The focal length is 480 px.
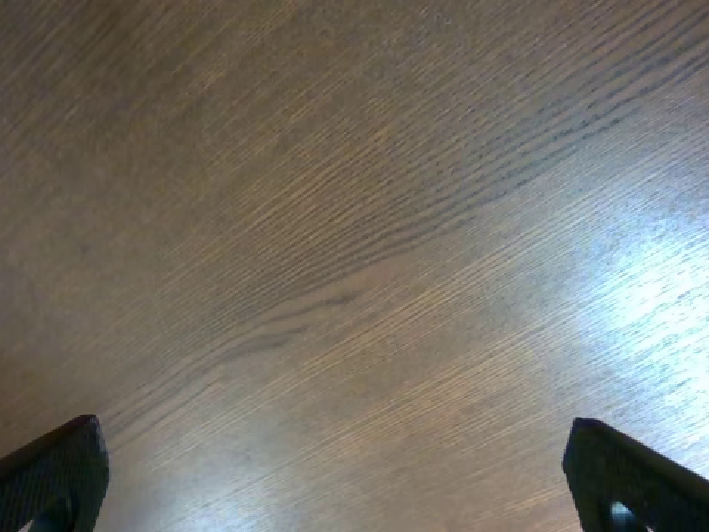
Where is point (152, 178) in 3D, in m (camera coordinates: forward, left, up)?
(0.255, 0.109, 0.047)

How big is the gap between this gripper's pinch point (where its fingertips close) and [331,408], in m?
0.213

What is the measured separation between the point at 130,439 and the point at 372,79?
0.277 m

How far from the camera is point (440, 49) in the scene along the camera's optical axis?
0.741ft

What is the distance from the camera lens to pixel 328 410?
0.988 feet

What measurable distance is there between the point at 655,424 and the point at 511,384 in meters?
0.091

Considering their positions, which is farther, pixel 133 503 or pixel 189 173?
pixel 133 503

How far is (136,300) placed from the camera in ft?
0.923

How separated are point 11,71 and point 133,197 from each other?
8.6 centimetres

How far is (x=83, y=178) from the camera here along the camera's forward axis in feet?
0.842

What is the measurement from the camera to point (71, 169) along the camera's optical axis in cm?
25.5

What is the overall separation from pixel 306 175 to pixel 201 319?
0.357 feet

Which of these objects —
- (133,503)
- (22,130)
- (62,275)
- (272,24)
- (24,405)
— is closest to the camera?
(272,24)

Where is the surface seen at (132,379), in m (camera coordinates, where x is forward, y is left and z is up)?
(0.301, 0.142, -0.072)

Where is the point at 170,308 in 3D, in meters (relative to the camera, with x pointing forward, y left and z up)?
(0.282, 0.109, -0.025)

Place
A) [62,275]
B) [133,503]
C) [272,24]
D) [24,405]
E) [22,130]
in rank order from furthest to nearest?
1. [133,503]
2. [24,405]
3. [62,275]
4. [22,130]
5. [272,24]

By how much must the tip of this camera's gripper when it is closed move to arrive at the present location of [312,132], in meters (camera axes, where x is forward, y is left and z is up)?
(0.147, 0.018, 0.102)

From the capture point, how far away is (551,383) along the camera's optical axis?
0.285 meters

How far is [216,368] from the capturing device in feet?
0.968

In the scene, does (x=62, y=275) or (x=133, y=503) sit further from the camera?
(x=133, y=503)

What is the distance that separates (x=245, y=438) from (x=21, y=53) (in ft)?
0.831

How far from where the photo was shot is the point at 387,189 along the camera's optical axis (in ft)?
0.821

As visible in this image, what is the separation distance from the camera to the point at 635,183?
0.243m

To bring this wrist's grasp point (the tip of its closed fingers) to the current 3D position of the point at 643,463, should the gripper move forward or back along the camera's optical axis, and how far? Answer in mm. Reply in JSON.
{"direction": "back", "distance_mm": 20}

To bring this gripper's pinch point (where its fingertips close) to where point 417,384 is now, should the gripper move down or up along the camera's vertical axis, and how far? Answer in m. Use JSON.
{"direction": "down", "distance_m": 0.037}

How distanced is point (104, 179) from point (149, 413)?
15.4 cm

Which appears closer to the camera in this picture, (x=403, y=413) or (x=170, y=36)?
(x=170, y=36)
